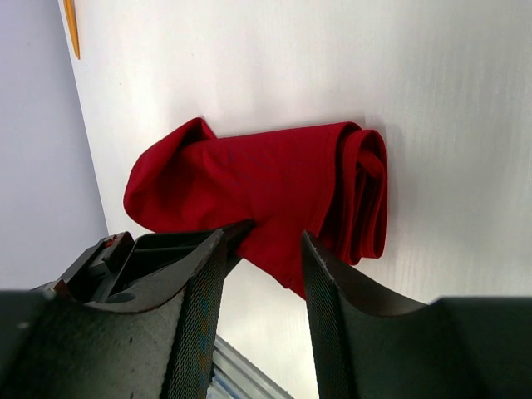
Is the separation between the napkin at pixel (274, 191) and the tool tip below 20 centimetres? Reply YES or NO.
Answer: YES
